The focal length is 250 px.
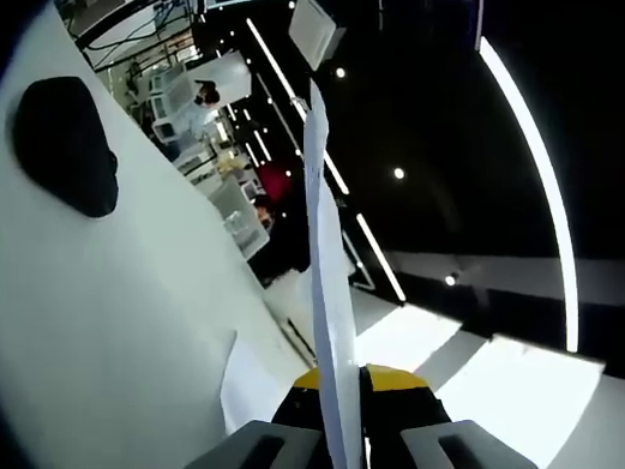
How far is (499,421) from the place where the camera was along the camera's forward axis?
145.8cm

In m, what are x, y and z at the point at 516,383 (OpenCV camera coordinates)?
(2.170, 1.660, 1.732)

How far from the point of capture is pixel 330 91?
11.570ft

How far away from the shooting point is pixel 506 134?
158.1 cm

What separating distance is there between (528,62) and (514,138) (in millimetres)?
721

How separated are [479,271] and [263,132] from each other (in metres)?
6.209

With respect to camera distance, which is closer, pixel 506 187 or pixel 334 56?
pixel 506 187

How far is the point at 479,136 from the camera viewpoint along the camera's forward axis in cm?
185.7

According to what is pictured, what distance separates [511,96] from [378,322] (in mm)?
4687

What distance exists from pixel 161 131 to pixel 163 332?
2.906 metres

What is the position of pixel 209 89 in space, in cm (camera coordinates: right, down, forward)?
(-143.0, -187.8, 273.1)

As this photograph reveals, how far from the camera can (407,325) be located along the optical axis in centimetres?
419.8

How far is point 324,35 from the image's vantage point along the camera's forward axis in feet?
7.665

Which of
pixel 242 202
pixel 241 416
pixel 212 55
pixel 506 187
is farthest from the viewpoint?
pixel 212 55

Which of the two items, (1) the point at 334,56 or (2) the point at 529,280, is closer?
(2) the point at 529,280

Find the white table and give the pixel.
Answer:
[104, 317]

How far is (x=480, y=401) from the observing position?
187.2cm

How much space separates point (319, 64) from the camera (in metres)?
2.833
